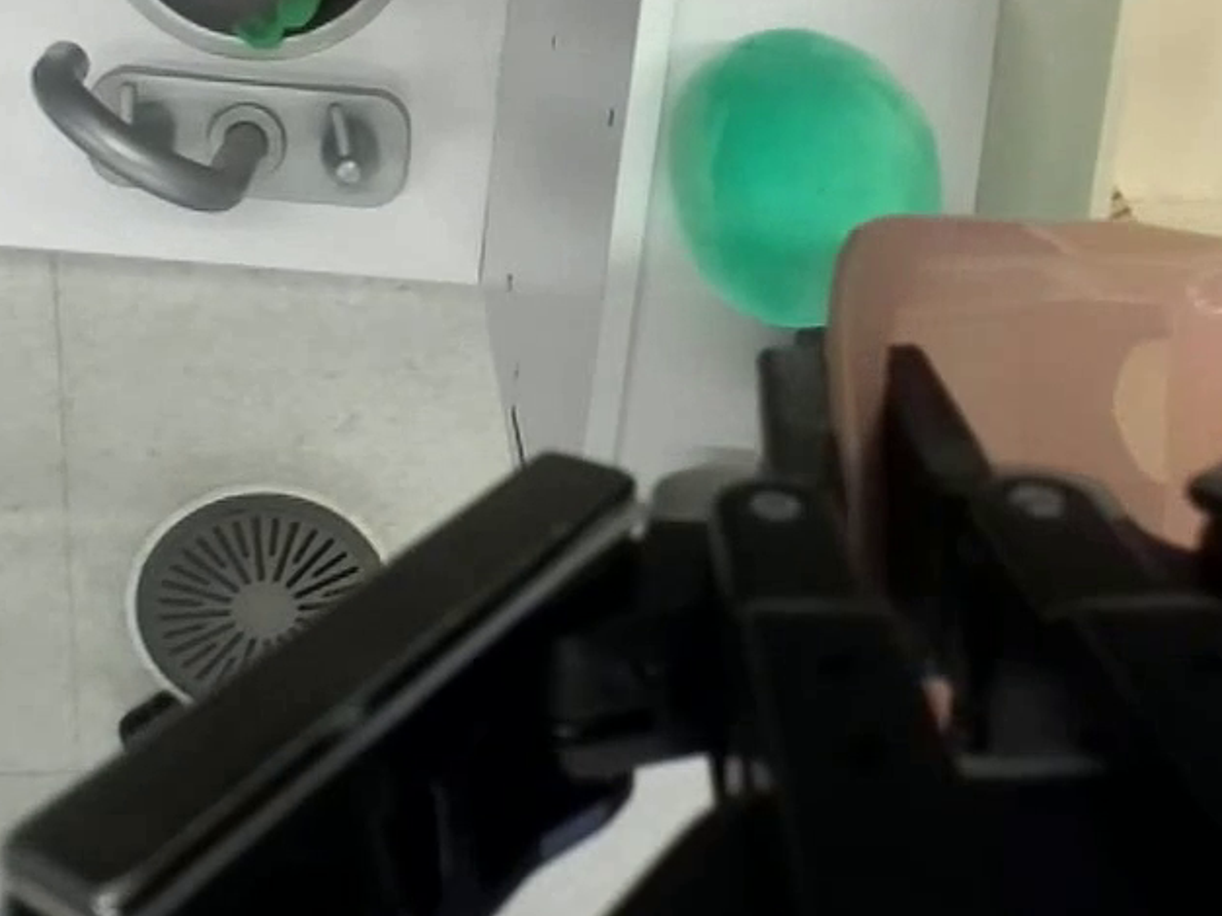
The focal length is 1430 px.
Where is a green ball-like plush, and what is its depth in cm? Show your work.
Pixel: (801, 141)
Edge pixels: (696, 259), (888, 73)
Apparent span = sqrt((888 - 696)^2 + (259 - 73)^2) = 267 px
Physical span: about 5.8 cm
Distance = focal length * physical span / apparent span = 1430 * 5.8 / 267 = 31.1 cm
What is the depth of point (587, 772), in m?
0.124
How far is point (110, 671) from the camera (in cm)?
133.2
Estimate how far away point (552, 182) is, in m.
0.492
